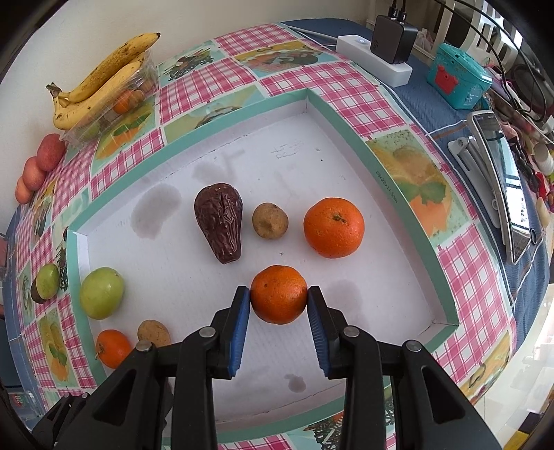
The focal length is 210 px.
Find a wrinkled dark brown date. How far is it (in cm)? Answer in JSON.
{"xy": [219, 222], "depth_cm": 12.8}
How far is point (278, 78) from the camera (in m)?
0.186
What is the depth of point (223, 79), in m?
0.195
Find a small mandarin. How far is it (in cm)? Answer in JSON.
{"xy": [278, 294], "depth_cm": 10.5}
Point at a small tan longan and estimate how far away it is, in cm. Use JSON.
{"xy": [270, 221], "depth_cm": 12.9}
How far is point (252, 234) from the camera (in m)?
0.149
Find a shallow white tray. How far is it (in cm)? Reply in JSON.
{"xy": [323, 147], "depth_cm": 16.3}
